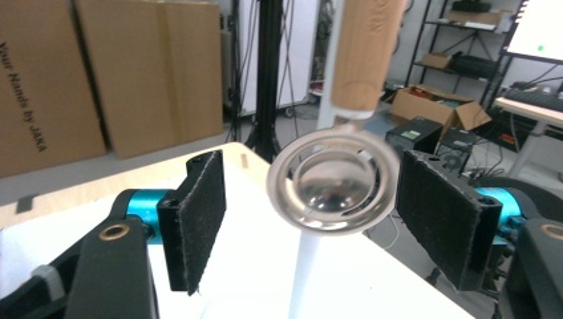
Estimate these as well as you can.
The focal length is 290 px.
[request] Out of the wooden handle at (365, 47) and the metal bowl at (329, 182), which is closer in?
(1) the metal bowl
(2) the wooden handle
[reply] 2
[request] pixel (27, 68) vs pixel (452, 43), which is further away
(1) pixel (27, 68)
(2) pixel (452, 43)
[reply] 2
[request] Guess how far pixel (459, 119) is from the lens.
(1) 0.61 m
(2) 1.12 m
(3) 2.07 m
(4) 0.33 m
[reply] 3
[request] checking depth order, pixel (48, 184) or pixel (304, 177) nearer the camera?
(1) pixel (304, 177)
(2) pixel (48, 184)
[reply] 1
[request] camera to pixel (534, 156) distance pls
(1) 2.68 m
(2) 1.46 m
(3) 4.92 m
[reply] 2
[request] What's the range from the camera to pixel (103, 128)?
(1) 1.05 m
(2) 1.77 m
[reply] 2
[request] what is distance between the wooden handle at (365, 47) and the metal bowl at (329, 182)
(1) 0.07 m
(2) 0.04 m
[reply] 1
